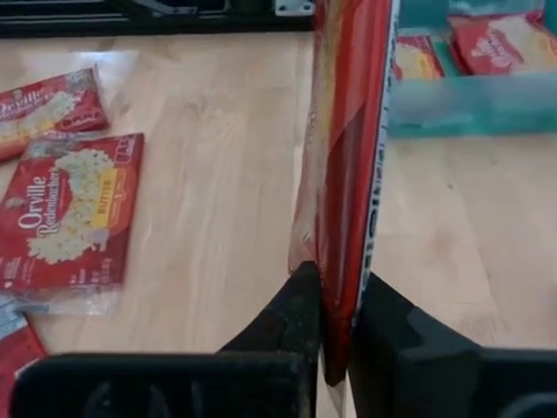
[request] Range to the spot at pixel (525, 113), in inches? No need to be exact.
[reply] 13
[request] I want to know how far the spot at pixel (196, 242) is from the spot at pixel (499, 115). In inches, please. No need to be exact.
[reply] 11
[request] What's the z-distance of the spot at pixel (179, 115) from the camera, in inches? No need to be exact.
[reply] 15
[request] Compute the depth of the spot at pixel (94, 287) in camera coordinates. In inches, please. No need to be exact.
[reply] 10
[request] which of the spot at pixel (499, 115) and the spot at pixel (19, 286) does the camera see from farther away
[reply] spot at pixel (499, 115)
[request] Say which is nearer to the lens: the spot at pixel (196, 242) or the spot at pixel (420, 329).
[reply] spot at pixel (420, 329)
